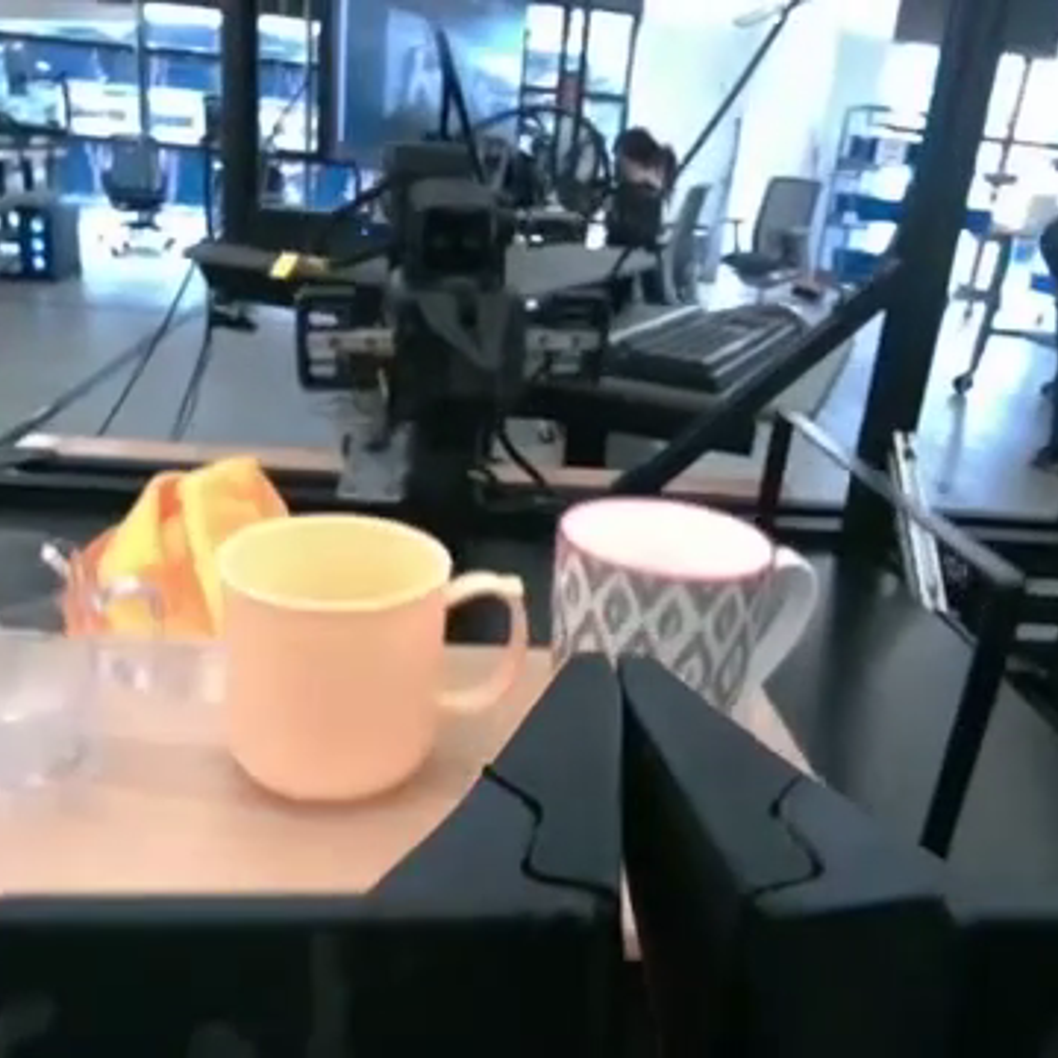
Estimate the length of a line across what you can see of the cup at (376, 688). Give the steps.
Actual size ≈ 10.9 cm
Endpoints: (370, 519), (380, 792)
Apparent size = sqrt((380 - 370)^2 + (792 - 519)^2) = 273 px
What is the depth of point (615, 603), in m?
0.34
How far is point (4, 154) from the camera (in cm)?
557.7
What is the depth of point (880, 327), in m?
0.79
